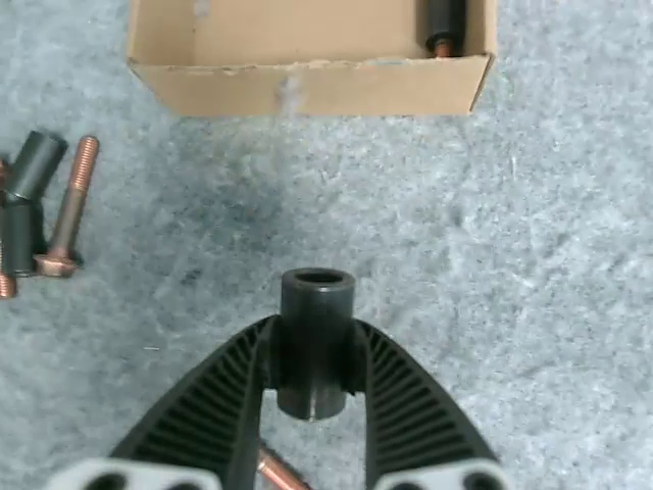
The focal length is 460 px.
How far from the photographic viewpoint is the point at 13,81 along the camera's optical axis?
257 millimetres

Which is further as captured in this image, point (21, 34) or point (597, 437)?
point (21, 34)

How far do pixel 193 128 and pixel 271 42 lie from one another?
0.061 meters

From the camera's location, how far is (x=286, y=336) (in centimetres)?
12.0

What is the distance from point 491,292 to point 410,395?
0.416ft

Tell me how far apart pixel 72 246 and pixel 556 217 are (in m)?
0.236

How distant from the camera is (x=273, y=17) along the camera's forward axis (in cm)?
24.5

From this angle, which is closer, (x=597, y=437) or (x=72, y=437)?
(x=597, y=437)

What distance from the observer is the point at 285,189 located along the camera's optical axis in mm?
229

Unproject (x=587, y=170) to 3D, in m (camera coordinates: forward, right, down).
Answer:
(0.215, 0.115, -0.035)

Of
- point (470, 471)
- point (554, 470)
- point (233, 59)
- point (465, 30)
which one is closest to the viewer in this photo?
point (470, 471)

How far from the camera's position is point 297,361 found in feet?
0.390

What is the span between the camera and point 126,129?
0.803 feet

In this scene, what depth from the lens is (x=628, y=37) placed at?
8.84 inches

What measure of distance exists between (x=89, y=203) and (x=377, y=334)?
189mm

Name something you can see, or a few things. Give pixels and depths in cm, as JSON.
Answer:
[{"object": "sleeve", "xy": [317, 297], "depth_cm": 11.6}]

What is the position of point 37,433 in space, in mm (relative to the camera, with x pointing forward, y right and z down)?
(221, -145, 90)

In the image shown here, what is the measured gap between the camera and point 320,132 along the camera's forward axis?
9.17 inches
